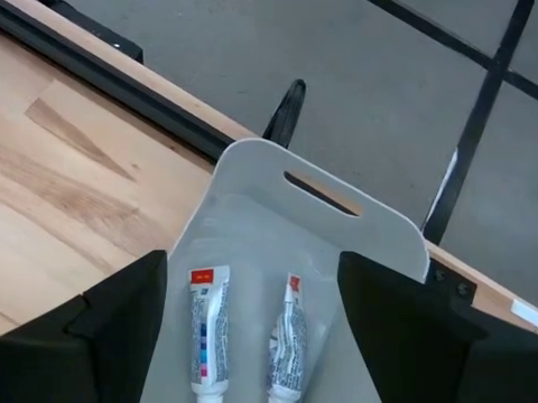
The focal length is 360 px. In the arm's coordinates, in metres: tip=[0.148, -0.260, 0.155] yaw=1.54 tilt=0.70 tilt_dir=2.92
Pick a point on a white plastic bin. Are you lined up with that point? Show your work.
White plastic bin: pixel (265, 228)
Spot straight below the gripper: (200, 299)
Error right in the image ≈ 0.051 m
Error up in the image ≈ 0.056 m
Image right, in the arm's axes = (cos(yaw), sin(yaw)) = (cos(1.54), sin(1.54)) = (0.031, 1.000)
Image up, in the arm's axes = (-sin(yaw), cos(yaw)) = (-1.000, 0.031)
Move = error right * image right + error up * image up = 0.051 * (0.031, 1.000) + 0.056 * (-1.000, 0.031) = (-0.054, 0.053) m
Target = tip + move = (0.148, -0.260) + (-0.054, 0.053) = (0.094, -0.207) m
Length of the move = sqrt((-0.054)^2 + 0.053^2) = 0.076 m
Lined up (within 0.02 m)? 0.076 >= 0.02, so no
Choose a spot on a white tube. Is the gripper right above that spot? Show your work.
White tube: pixel (207, 279)
Spot straight below the gripper: (200, 299)
Error right in the image ≈ 0.005 m
Error up in the image ≈ 0.014 m
Image right, in the arm's axes = (cos(yaw), sin(yaw)) = (cos(1.54), sin(1.54)) = (0.031, 1.000)
Image up, in the arm's axes = (-sin(yaw), cos(yaw)) = (-1.000, 0.031)
Move = error right * image right + error up * image up = 0.005 * (0.031, 1.000) + 0.014 * (-1.000, 0.031) = (-0.014, 0.005) m
Target = tip + move = (0.148, -0.260) + (-0.014, 0.005) = (0.134, -0.255) m
Length of the move = sqrt((-0.014)^2 + 0.005^2) = 0.015 m
Lined up (within 0.02 m)? 0.015 < 0.02, so yes
